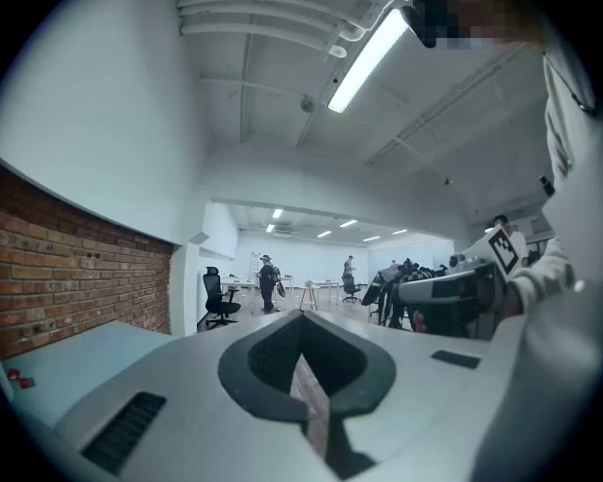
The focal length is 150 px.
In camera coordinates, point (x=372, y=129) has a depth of 1.96m.
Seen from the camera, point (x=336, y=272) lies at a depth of 6.39m.
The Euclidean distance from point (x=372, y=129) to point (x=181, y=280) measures 3.55m.
